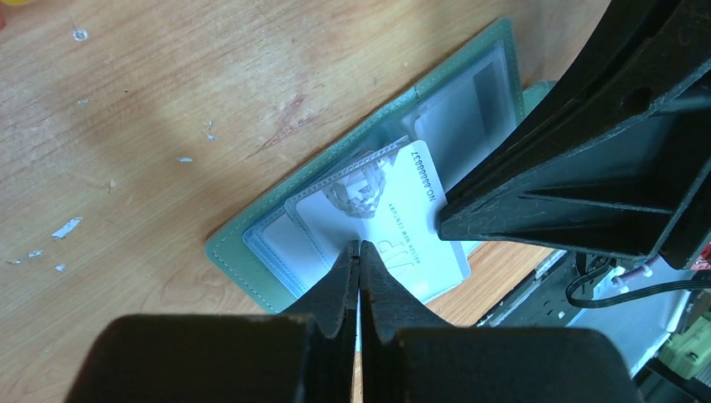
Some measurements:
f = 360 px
How far away is the white credit card near (x=376, y=203) from the hand's fingertips (millimetres)? Answer: Measured at the fingertips, my distance to the white credit card near (x=376, y=203) is 21mm.
